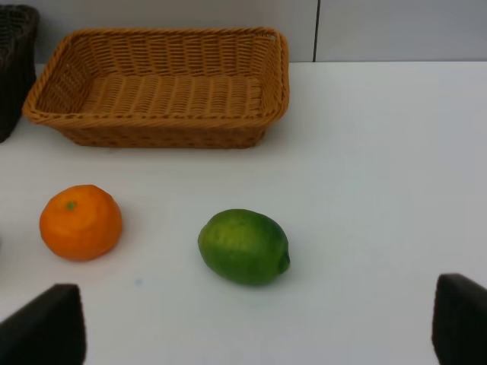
The green fruit lies ahead of the gripper tips, along the gripper axis, by 9.4 inches.
